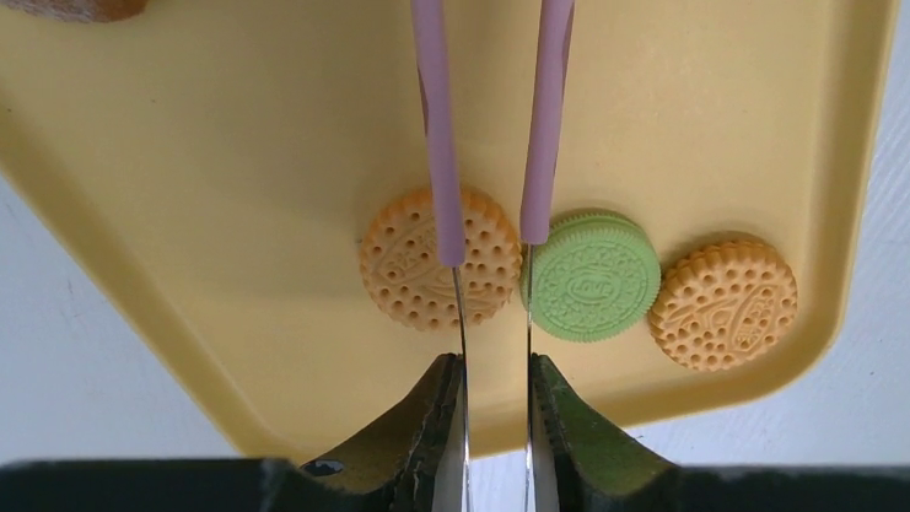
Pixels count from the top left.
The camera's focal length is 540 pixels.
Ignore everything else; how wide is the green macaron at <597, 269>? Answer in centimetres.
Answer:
about 4.0 cm
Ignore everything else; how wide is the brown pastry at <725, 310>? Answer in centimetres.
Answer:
about 4.7 cm
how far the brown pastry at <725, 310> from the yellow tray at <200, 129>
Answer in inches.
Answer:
about 6.5 in
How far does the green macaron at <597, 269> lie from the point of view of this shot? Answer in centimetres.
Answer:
about 16.5 cm
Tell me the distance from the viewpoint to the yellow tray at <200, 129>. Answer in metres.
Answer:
about 0.141 m
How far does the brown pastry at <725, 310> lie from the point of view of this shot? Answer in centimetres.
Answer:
about 17.4 cm
